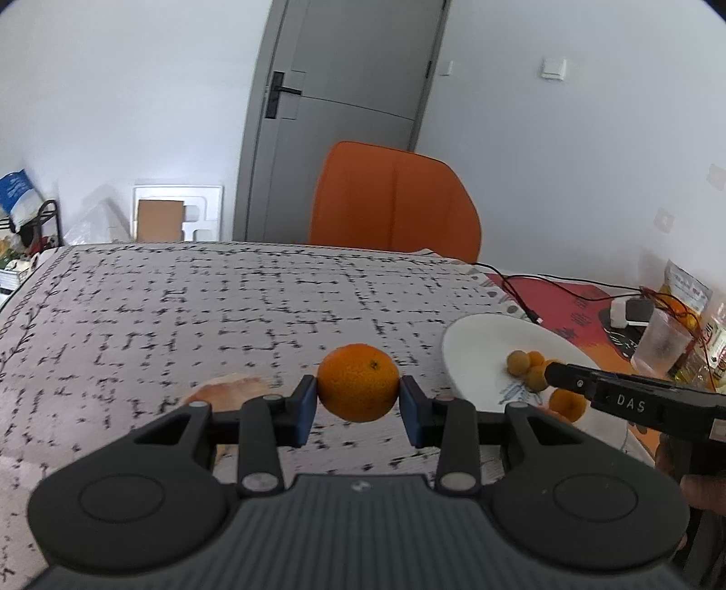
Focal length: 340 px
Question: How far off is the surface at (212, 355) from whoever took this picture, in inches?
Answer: 10.1 in

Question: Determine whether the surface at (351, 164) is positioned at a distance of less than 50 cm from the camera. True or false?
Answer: False

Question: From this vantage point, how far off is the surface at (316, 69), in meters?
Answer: 1.305 m

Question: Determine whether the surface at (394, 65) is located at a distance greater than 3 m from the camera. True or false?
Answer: False

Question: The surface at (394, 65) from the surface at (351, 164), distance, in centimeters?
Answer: 114.5 cm

